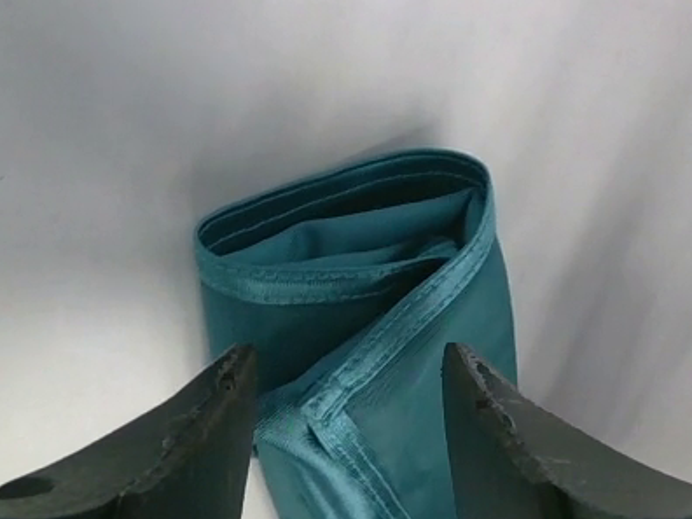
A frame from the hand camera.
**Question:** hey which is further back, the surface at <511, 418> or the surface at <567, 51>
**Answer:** The surface at <567, 51>

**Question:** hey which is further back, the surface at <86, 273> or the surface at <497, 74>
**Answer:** The surface at <497, 74>

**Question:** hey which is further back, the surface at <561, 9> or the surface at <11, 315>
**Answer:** The surface at <561, 9>

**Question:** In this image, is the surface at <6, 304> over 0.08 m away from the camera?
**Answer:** Yep

